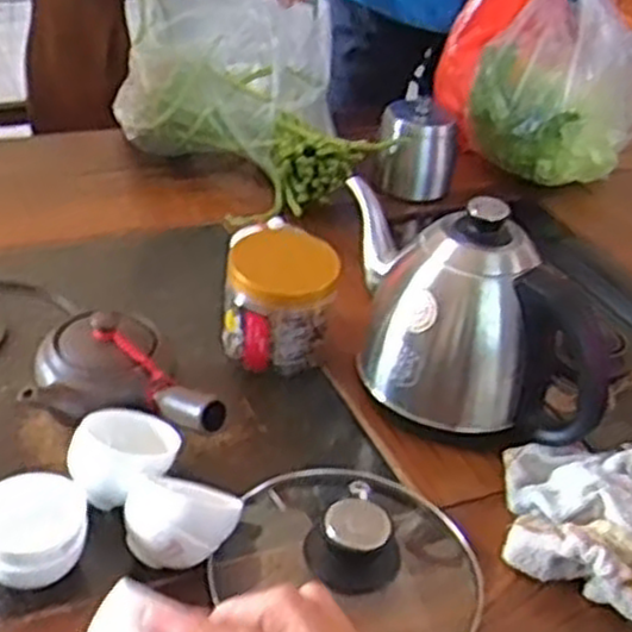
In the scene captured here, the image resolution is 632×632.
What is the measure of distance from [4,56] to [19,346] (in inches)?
35.19

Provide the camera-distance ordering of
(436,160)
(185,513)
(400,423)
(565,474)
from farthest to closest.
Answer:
(436,160) > (400,423) > (565,474) > (185,513)

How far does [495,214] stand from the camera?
0.611m

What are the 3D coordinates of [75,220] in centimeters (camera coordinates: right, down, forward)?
(-24.6, -9.7, 92.2)

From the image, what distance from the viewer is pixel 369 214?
27.11 inches

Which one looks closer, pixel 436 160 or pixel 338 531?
pixel 338 531

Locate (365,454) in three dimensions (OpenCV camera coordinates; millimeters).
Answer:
(36, 100, 664)

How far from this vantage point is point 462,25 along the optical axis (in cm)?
102.1

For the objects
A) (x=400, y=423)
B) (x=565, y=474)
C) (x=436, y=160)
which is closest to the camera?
(x=565, y=474)

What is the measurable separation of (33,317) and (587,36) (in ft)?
1.922

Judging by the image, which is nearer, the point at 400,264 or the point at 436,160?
the point at 400,264

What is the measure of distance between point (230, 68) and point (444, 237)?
49.6 cm

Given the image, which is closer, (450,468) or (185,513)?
(185,513)

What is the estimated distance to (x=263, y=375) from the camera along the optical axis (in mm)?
696

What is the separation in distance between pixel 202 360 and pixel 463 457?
0.210 meters

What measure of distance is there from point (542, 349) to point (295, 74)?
46.7 cm

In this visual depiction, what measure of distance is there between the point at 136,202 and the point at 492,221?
448 mm

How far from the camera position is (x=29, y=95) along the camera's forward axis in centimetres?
148.8

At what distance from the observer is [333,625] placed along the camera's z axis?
1.323 ft

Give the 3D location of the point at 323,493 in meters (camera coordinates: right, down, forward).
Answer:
(0.005, 0.126, 0.655)

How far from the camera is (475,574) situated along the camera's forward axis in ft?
1.834

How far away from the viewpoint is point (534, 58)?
0.904 meters

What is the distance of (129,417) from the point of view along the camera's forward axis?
1.938ft
